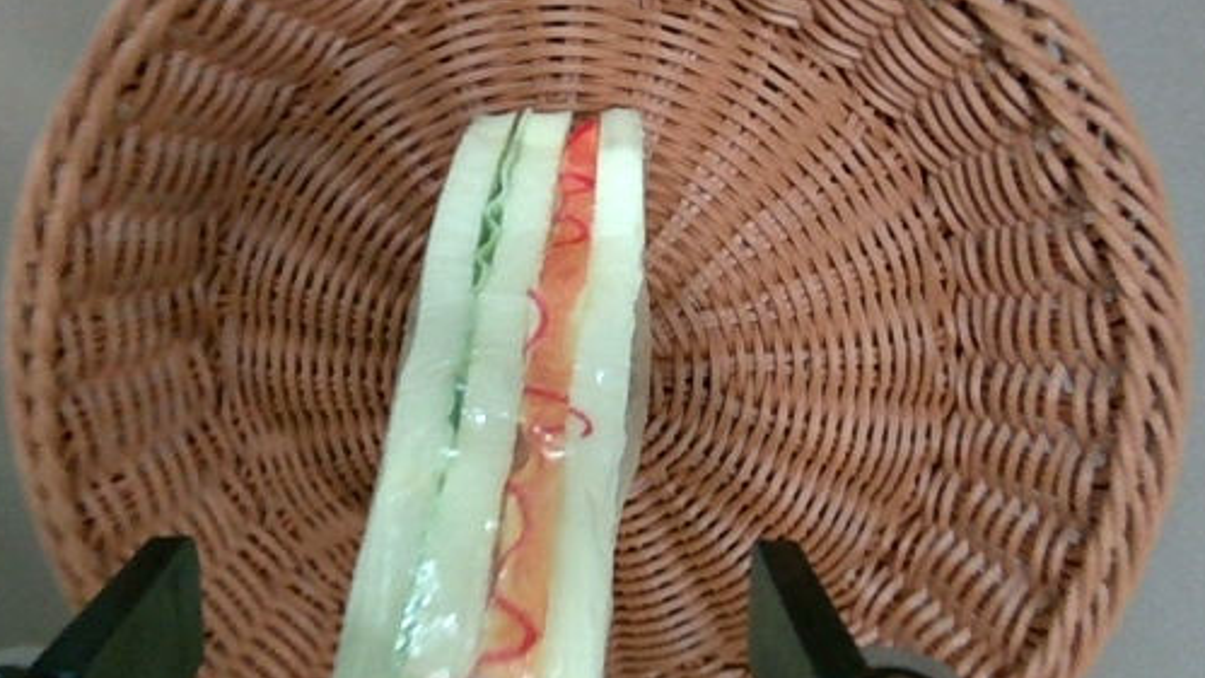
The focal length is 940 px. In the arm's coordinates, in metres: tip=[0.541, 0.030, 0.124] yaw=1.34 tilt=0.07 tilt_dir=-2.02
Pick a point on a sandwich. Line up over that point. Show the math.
Sandwich: at (510, 459)
Going straight down, the gripper lands at: (496, 507)
Gap right in the image ≈ 0.001 m
Gap up in the image ≈ 0.008 m
Image right, in the arm's axes = (cos(yaw), sin(yaw)) = (cos(1.34), sin(1.34)) = (0.229, 0.973)
Image up, in the arm's axes = (-sin(yaw), cos(yaw)) = (-0.973, 0.229)
Move = gap right × image right + gap up × image up = 0.001 × (0.229, 0.973) + 0.008 × (-0.973, 0.229) = (-0.008, 0.003) m
New position = tip + move = (0.541, 0.030) + (-0.008, 0.003) = (0.533, 0.033) m
Length of the move = √((-0.008)² + 0.003²) = 0.009 m
Lined up before moving (within 0.02 m)? 0.009 < 0.02, so yes
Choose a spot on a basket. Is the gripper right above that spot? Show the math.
Basket: at (933, 143)
Going straight down, the gripper lands at: (496, 507)
Gap right in the image ≈ 0.108 m
Gap up in the image ≈ 0.068 m
Image right, in the arm's axes = (cos(yaw), sin(yaw)) = (cos(1.34), sin(1.34)) = (0.229, 0.973)
Image up, in the arm's axes = (-sin(yaw), cos(yaw)) = (-0.973, 0.229)
Move = gap right × image right + gap up × image up = 0.108 × (0.229, 0.973) + 0.068 × (-0.973, 0.229) = (-0.041, 0.121) m
New position = tip + move = (0.541, 0.030) + (-0.041, 0.121) = (0.500, 0.151) m
Length of the move = √((-0.041)² + 0.121²) = 0.128 m
Lined up (within 0.02 m)? 0.128 ≥ 0.02, so no
